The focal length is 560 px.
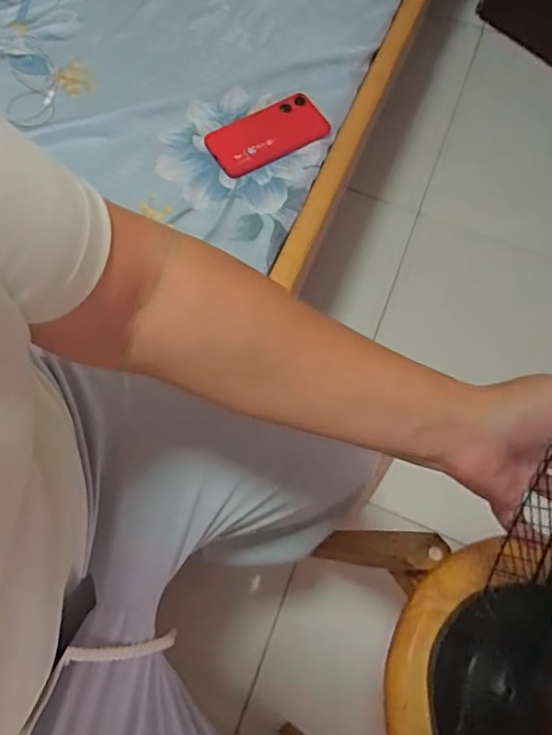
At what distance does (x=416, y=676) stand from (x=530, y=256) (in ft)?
2.980

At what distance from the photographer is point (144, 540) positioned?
45.2 cm

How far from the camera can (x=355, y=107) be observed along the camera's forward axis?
2.484 feet

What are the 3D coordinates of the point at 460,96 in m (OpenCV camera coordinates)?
(0.490, -0.746, 1.545)

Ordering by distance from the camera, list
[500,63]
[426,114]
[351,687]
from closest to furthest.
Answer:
[351,687] < [500,63] < [426,114]

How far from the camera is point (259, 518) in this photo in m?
0.516

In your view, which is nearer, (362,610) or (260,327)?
(260,327)

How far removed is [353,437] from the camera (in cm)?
33.9

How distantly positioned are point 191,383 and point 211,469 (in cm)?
17.6

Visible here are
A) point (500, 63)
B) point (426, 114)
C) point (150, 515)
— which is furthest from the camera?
point (426, 114)

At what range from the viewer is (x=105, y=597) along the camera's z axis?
1.421 ft

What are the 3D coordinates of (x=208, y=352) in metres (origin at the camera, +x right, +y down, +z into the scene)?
(-0.039, -0.010, 0.304)

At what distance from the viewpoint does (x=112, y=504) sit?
449mm

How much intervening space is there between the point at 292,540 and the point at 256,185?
422 millimetres

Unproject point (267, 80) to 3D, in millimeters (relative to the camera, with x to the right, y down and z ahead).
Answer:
(-15, -399, 743)

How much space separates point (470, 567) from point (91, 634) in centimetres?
31.6

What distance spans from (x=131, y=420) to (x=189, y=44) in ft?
1.960

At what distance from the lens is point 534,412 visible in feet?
1.115

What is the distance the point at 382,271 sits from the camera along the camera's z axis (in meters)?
1.290

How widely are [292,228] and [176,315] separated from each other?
0.440 meters

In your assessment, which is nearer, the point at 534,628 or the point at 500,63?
the point at 534,628

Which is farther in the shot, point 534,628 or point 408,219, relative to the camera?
point 408,219

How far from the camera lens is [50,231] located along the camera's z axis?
0.217m
